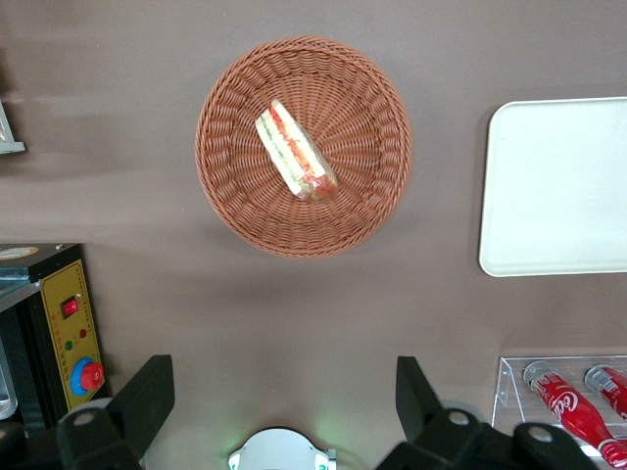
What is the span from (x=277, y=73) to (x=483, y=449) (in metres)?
0.516

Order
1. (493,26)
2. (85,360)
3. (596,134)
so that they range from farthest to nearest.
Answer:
(85,360) > (596,134) > (493,26)

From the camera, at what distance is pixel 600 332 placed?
642mm

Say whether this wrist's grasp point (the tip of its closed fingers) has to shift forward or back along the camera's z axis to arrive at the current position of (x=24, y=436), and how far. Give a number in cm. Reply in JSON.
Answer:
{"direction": "back", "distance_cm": 5.7}

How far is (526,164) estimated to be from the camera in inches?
22.27

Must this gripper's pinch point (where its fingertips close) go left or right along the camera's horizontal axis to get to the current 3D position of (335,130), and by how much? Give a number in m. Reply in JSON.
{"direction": "right", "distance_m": 0.039}

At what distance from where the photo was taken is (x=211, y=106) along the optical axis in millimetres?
496

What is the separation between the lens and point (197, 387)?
683 mm

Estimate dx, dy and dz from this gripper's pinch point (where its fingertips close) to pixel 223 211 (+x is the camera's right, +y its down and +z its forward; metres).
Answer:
(-0.119, -0.092, 0.375)

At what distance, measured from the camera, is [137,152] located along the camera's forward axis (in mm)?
570

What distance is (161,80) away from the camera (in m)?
0.542

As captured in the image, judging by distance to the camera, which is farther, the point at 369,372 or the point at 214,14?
the point at 369,372

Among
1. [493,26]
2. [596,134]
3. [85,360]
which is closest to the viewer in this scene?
[493,26]

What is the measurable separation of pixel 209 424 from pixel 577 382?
26.22 inches

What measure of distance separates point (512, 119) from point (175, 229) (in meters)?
0.535

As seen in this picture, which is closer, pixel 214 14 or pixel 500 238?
pixel 214 14

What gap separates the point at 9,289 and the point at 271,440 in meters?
0.468

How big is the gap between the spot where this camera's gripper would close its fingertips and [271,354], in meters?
0.524

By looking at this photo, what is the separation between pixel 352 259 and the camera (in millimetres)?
612

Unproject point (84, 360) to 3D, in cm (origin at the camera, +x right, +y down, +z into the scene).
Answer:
(-37.1, 19.3, 60.5)

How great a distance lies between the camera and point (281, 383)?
67.8 centimetres

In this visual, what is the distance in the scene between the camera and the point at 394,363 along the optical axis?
664 millimetres

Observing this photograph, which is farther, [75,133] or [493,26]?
[75,133]

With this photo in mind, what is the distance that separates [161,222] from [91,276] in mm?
157

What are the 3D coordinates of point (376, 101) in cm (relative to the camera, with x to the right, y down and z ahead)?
(8.2, -18.7, 51.1)

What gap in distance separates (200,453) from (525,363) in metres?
0.622

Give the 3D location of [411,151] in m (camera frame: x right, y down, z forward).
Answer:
(0.142, -0.132, 0.564)
